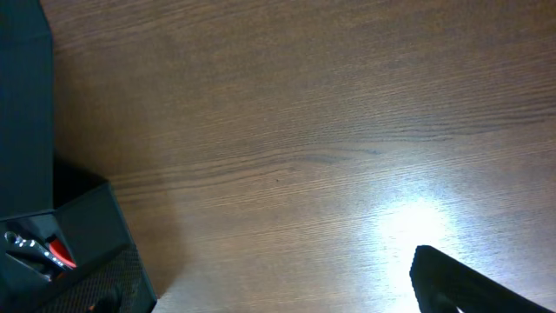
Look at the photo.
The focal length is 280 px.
<question>Homework: given the wrist camera view, must the robot's hand move up or down to point directly at the lid? Tell me briefly.</question>
<answer>Up from the camera's view.</answer>
<question>Along the approach vector, what's the offset from the TCP to the lid, in cm? Round it. Tell me briefly.</question>
<answer>24 centimeters along the approach axis.</answer>
<question>In the photo, does the lid appear to the left of the hand?</question>
<answer>Yes.</answer>
